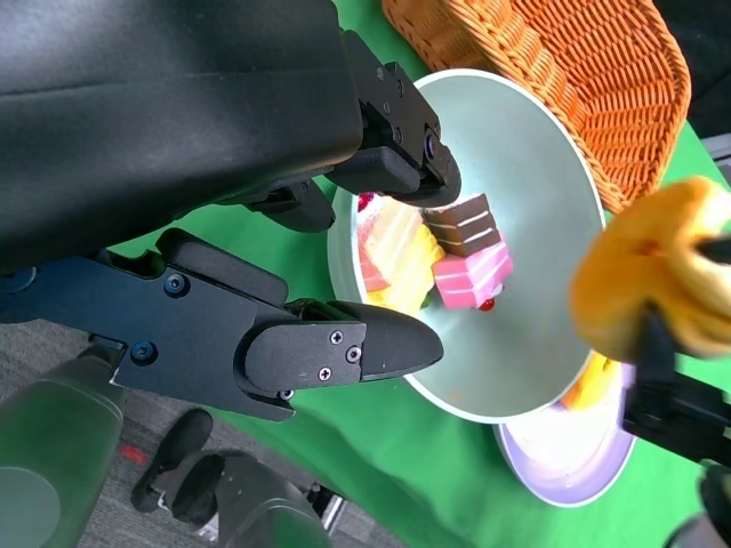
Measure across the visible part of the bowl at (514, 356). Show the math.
True size ≈ 19.6 cm
Opposite edges: (501, 422), (512, 83)
Size in the image = √((512 - 501)² + (422 - 83)²) = 339 px
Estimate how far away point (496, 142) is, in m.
0.301
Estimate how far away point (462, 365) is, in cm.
29.3
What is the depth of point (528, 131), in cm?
28.9
